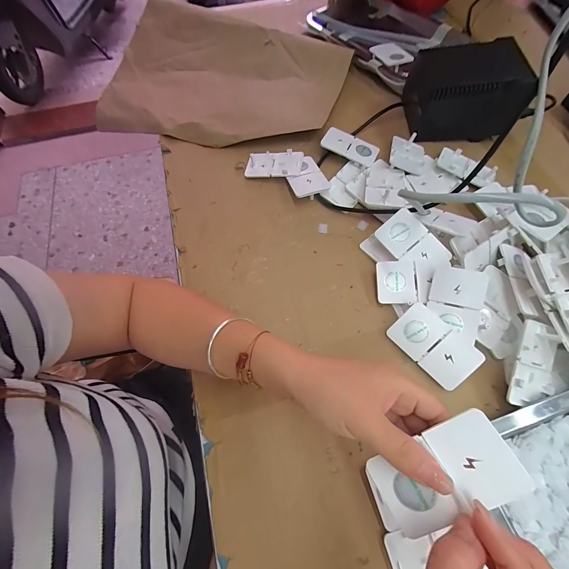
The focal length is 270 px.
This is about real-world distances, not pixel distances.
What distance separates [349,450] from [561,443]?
8.04 inches

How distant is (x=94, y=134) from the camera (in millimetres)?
1629

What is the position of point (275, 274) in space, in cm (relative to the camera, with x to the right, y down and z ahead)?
(-1.2, -1.4, 35.2)

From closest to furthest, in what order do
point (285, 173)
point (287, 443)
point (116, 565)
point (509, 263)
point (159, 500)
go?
point (116, 565) < point (159, 500) < point (287, 443) < point (509, 263) < point (285, 173)

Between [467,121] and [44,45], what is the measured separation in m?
2.686

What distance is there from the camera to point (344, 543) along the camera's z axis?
0.793ft

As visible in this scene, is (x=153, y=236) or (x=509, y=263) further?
(x=153, y=236)

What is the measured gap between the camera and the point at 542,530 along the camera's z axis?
0.236m

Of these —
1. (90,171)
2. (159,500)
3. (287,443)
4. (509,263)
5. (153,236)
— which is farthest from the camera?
(90,171)

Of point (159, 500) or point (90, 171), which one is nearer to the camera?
point (159, 500)

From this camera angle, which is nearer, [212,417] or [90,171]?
[212,417]

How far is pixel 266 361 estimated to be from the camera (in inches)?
8.63

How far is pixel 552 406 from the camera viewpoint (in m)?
0.266

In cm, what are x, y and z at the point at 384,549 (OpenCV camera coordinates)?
(8.8, 23.3, 23.6)

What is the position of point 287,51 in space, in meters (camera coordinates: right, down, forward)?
(0.006, -0.478, 0.551)

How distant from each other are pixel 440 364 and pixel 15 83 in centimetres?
260.9

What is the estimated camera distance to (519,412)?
265 mm

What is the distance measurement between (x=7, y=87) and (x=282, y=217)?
239.2 cm

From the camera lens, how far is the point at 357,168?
41.3 cm

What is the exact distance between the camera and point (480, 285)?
292mm

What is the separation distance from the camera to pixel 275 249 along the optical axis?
0.364 meters

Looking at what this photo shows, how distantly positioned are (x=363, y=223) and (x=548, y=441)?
30.3 centimetres

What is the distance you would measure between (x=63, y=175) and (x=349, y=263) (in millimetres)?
1888
